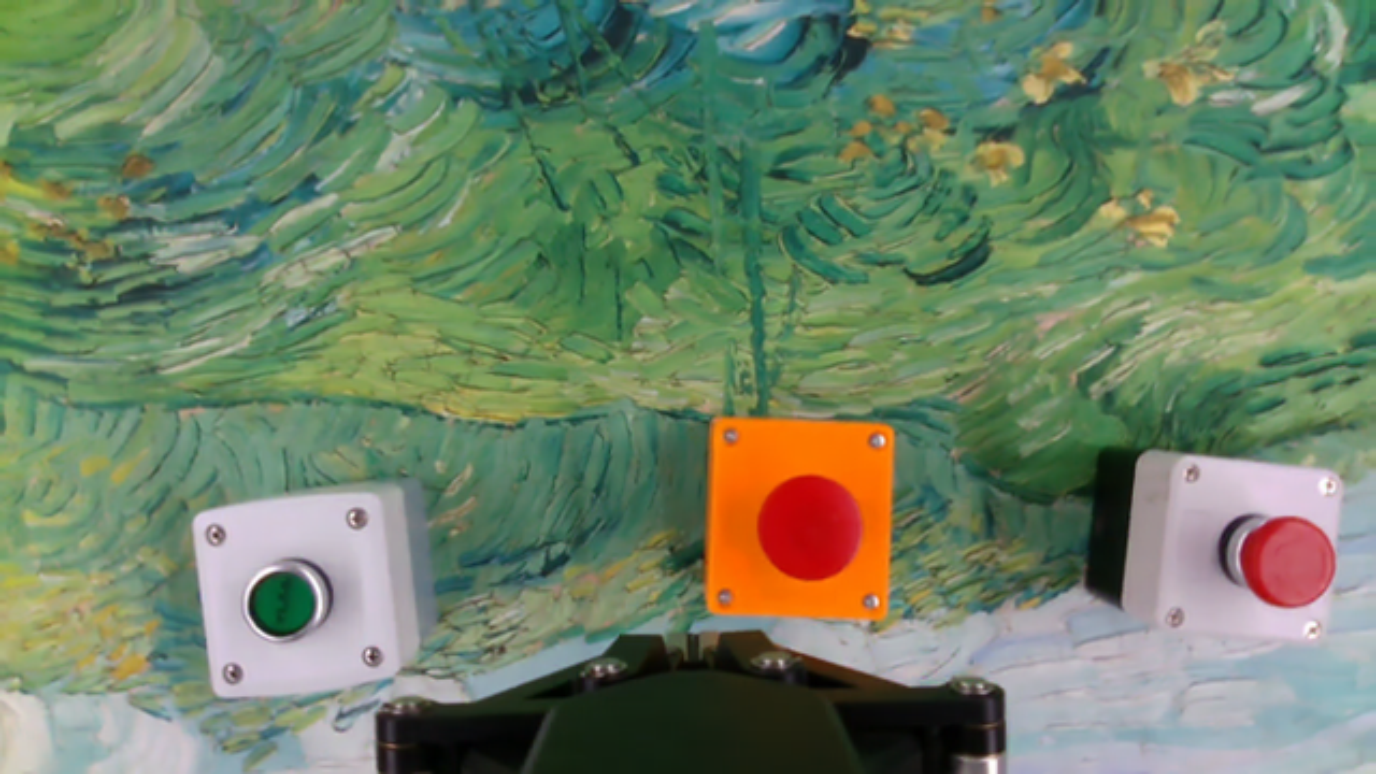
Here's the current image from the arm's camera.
the small red cap at x=809, y=514 breadth: 3.8cm
width across the orange box: 7.3cm
